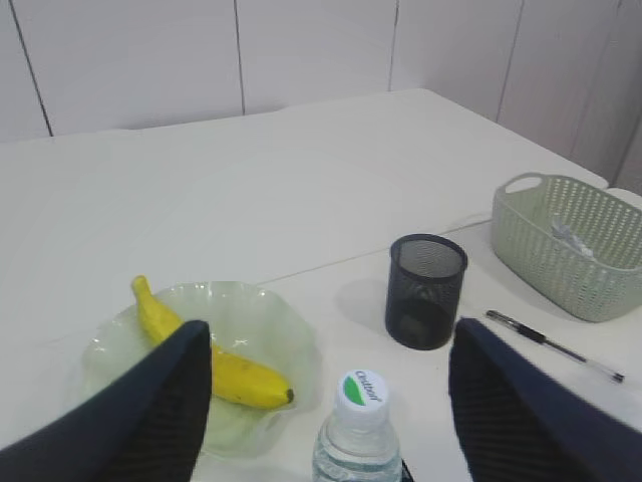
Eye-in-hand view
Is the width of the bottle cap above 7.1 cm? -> no
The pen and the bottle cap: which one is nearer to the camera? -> the bottle cap
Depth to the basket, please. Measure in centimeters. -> ~56.3 cm
